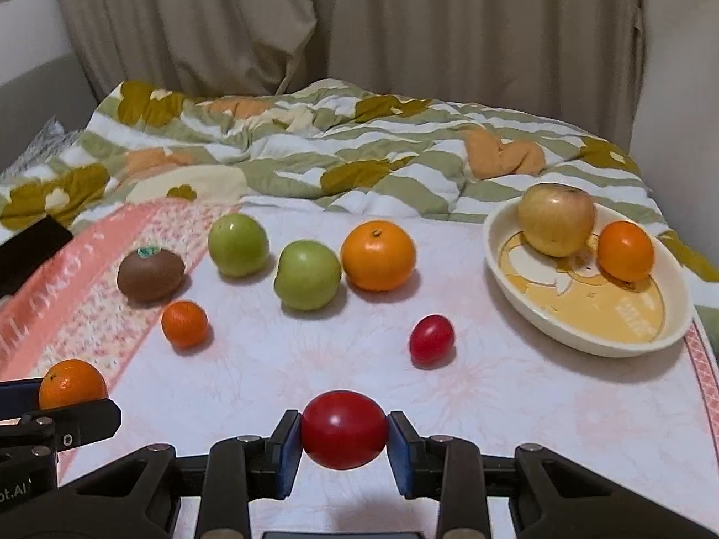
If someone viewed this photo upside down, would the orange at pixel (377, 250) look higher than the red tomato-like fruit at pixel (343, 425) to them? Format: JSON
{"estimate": "no"}
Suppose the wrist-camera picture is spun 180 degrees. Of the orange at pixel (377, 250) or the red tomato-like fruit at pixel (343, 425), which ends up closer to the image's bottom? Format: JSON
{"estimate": "the orange"}
